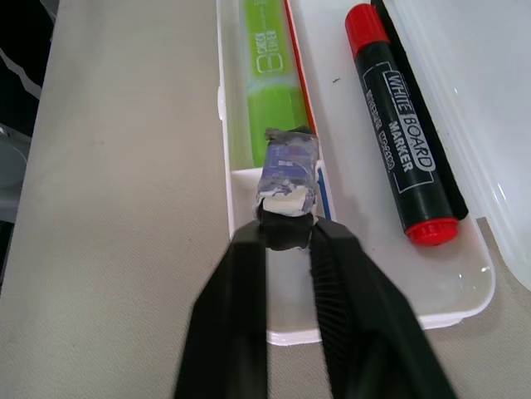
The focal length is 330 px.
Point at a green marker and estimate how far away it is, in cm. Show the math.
Location: (275, 99)
Edge pixels: (247, 83), (298, 79)
Apparent size = sqrt((298 - 247)^2 + (83 - 79)^2) = 51 px
Real size: about 2.4 cm
Distance from the camera = focal length * real size / apparent size = 330 * 2.4 / 51 = 15.5 cm
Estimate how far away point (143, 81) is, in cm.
18.1
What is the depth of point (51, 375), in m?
0.124
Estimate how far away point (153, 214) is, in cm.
14.9
